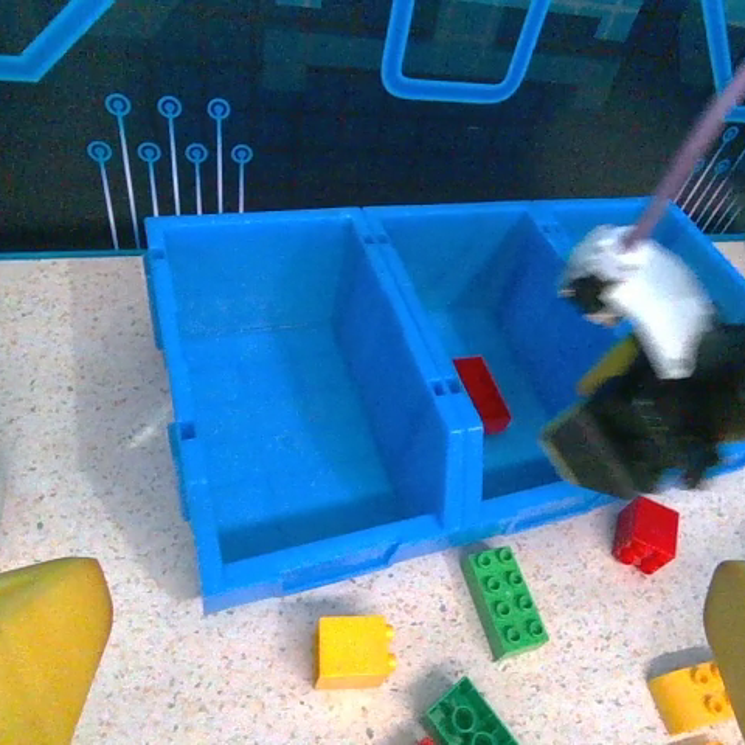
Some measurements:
Operator: Suppose the image is cut in two down the middle and only the right piece is saved. Is the green brick near 500,593 in the saved piece?
Robot: yes
Operator: To bring the green brick near 500,593 within the gripper's grasp, should the gripper travel toward the camera image's left side?
Robot: no
